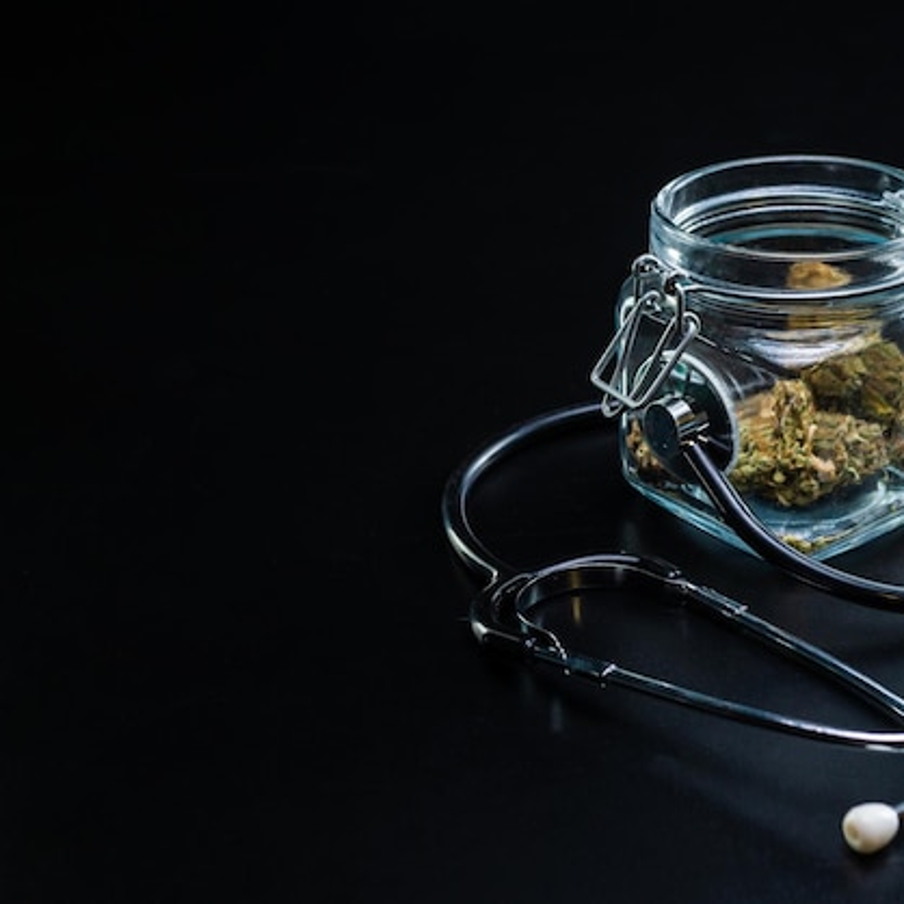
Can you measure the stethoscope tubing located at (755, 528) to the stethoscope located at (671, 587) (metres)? Around 0.03m.
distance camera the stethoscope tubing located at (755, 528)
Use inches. Around 31in.
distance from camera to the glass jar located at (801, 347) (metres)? Around 0.81m.
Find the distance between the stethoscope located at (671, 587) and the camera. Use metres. Around 0.80m.
